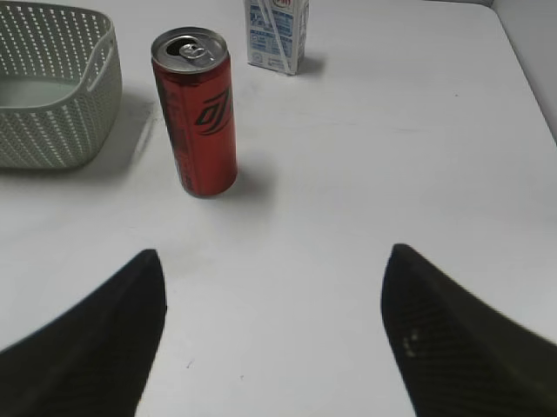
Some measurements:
Query: Which is at less depth: the spot at pixel x=390, y=380 or the spot at pixel x=525, y=221?
(a) the spot at pixel x=390, y=380
(b) the spot at pixel x=525, y=221
Result: a
Query: I'm wondering how far the spot at pixel x=339, y=153 is from the spot at pixel x=390, y=380.
(a) 66.7 cm
(b) 37.3 cm
(c) 20.8 cm
Result: c
Query: Say whether the spot at pixel x=303, y=21 is located less than 100 cm from the camera that shot this.
(a) Yes
(b) No
Result: a
Query: What's the range from the camera to the spot at pixel x=125, y=124?
(a) 44.0 cm
(b) 81.3 cm
Result: a
Query: Estimate depth: the spot at pixel x=215, y=348.
(a) 56.1 cm
(b) 29.4 cm
(c) 8.1 cm
(d) 15.4 cm
Result: b
Query: In this picture, how far from the camera is the spot at pixel x=249, y=322?
(a) 15.9 cm
(b) 113.4 cm
(c) 30.6 cm
(d) 58.9 cm
Result: c
